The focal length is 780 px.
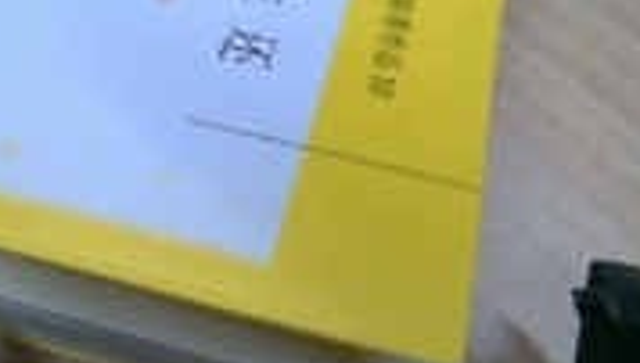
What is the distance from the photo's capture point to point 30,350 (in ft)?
0.33

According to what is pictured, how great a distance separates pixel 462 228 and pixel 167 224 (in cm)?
3.4

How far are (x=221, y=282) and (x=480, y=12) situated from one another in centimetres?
5.4

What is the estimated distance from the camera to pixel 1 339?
0.10m

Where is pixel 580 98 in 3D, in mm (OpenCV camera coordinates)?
(40, -12, 130)

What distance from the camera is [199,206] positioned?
9.2 cm

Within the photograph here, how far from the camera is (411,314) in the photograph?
3.45 inches

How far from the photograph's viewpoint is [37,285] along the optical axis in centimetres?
9.4

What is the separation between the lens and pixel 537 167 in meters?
0.12

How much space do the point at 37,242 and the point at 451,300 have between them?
0.155 feet

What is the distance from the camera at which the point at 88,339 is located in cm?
9.9

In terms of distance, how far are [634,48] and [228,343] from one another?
83mm

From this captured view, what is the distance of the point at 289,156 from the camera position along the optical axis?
9.7cm

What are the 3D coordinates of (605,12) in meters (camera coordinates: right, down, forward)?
(0.046, -0.027, 0.138)

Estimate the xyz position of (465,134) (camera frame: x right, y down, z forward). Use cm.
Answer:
(1.8, -0.6, 10.2)

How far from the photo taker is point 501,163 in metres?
0.12

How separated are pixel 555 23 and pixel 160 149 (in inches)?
2.86
